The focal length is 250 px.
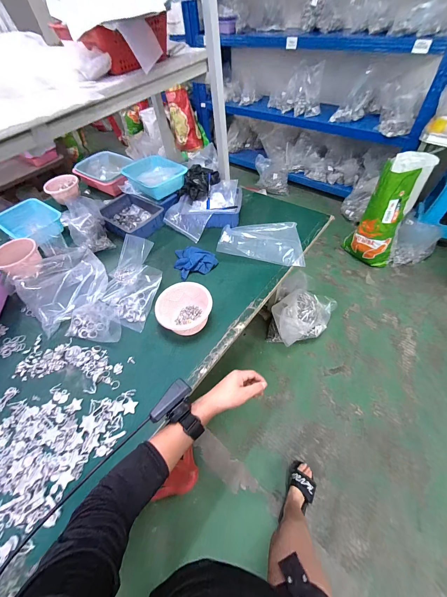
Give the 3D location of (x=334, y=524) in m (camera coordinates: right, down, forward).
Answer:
(0.415, 0.846, 0.941)

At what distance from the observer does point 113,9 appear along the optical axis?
67.6 cm

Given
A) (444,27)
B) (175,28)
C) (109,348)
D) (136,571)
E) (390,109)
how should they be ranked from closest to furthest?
(109,348), (136,571), (444,27), (390,109), (175,28)

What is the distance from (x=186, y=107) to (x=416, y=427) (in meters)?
2.766

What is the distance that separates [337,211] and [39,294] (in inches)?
75.00

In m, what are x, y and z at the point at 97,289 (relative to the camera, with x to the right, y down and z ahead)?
(-0.396, -0.027, 0.789)

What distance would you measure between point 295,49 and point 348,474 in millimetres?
2397

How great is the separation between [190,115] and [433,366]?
8.555 ft

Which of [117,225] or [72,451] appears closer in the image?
[72,451]

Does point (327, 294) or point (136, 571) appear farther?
point (327, 294)

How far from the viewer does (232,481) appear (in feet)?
3.422

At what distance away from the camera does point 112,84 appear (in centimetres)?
58.6

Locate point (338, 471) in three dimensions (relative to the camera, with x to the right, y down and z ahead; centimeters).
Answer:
(47.2, 70.6, 102.9)

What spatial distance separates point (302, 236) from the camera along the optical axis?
0.872 meters

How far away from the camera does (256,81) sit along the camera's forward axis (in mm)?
1956

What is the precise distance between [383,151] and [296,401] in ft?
5.588

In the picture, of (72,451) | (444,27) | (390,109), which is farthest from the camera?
(390,109)

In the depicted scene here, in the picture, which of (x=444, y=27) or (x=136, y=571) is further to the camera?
(x=444, y=27)

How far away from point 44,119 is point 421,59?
184.6 cm

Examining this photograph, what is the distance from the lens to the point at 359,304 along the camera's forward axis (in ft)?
4.937

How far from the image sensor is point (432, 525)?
2.995 ft

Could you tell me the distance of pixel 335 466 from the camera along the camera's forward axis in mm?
1039

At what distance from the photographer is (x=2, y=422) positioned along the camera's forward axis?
58.3 centimetres
